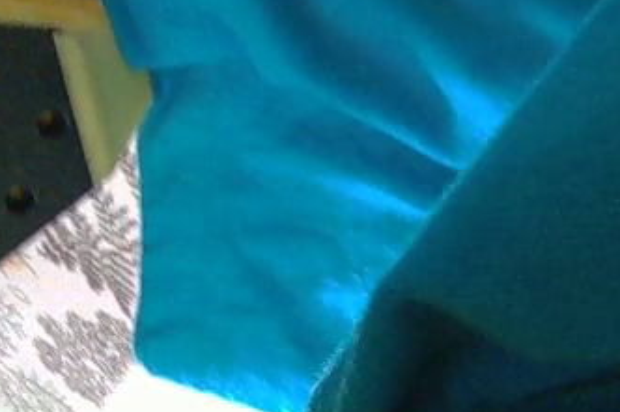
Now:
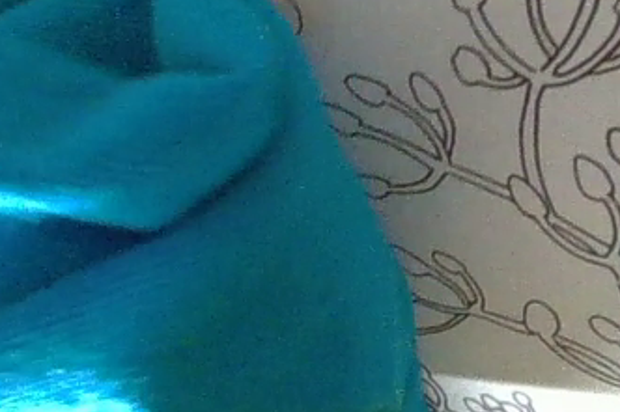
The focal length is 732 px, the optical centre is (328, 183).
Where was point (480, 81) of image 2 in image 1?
out of view
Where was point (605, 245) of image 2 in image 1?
out of view
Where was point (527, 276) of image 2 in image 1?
out of view
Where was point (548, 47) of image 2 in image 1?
out of view
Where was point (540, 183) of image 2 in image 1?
out of view
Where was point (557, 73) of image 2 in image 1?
out of view
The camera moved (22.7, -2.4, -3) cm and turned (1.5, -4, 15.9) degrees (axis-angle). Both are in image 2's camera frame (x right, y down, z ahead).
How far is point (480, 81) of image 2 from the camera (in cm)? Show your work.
Match in image 1: out of view, so can't triangulate
Depth ≈ 7.3 cm
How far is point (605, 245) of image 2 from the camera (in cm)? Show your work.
Match in image 1: out of view, so can't triangulate
Depth ≈ 7.8 cm
